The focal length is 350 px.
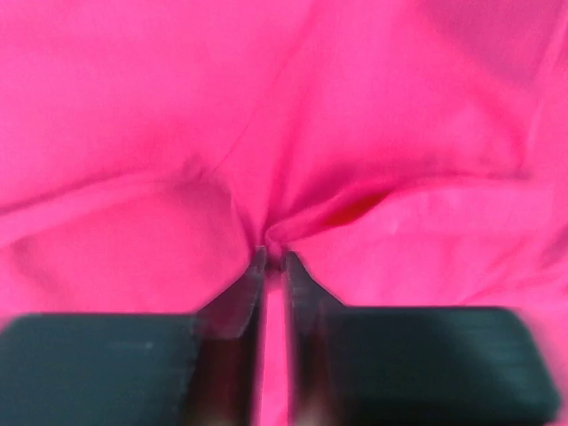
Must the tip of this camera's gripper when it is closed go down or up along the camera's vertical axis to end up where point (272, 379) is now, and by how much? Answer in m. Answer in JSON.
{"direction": "down", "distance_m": 0.063}

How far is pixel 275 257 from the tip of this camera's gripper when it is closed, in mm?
30

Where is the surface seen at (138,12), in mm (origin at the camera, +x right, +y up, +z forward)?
(-68, 94, 161)

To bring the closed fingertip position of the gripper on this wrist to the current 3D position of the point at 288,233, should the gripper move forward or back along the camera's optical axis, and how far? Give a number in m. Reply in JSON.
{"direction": "forward", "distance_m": 0.028}

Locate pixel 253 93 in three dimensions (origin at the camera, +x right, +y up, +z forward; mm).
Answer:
(-15, 59, 170)

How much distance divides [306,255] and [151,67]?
11.9 cm

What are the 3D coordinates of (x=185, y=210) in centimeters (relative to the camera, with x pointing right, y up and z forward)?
(-5.1, 0.2, 18.1)

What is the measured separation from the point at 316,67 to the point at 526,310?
0.569ft

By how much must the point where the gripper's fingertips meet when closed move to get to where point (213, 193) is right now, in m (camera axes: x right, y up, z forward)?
(-0.033, 0.029, 0.030)

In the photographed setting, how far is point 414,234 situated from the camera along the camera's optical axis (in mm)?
182

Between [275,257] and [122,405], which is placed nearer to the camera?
[122,405]

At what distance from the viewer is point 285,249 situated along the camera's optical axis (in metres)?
0.18

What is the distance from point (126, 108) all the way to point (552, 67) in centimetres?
20.8

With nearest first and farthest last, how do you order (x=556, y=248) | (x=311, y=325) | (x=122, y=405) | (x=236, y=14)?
1. (x=122, y=405)
2. (x=311, y=325)
3. (x=236, y=14)
4. (x=556, y=248)

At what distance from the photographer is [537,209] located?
0.18 metres

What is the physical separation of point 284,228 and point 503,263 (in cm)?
12.1

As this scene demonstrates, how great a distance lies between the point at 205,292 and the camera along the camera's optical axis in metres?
0.19

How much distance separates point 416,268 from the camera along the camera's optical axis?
18.8cm

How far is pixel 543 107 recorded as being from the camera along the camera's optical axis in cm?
17.2

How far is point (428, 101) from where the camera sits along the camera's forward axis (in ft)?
0.56

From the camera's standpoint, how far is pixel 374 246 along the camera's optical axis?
18.3 centimetres

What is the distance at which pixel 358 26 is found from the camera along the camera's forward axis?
6.38 inches

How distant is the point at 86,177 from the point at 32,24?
72 millimetres

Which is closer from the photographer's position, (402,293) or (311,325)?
(311,325)

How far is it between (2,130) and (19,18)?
5.3 cm

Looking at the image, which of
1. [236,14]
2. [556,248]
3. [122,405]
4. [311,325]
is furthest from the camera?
[556,248]

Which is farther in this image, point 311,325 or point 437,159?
point 437,159
